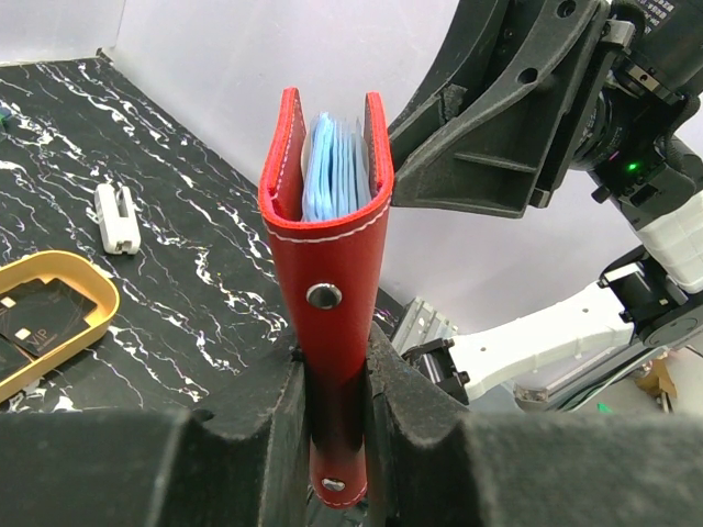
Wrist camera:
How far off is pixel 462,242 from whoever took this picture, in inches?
31 in

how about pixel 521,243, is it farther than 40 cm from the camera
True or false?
true

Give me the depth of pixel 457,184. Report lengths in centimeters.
21 cm

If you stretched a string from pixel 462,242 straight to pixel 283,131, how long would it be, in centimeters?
72 cm

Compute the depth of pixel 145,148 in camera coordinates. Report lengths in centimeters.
74 cm

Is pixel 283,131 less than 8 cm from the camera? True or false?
false

